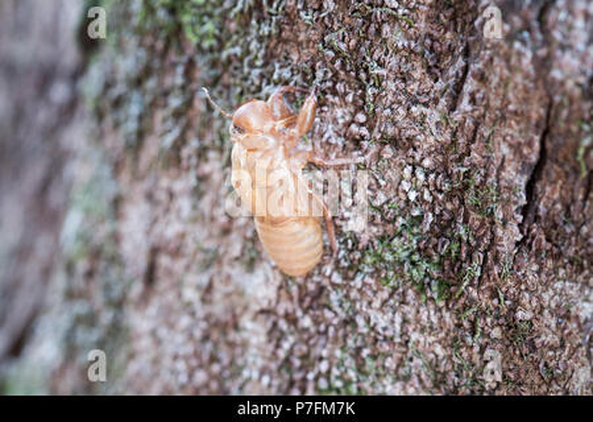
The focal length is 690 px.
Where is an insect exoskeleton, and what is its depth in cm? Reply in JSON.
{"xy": [280, 180], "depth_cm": 10.5}
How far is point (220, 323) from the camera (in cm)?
12.2
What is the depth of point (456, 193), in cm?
9.5
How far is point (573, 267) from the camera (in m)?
0.09
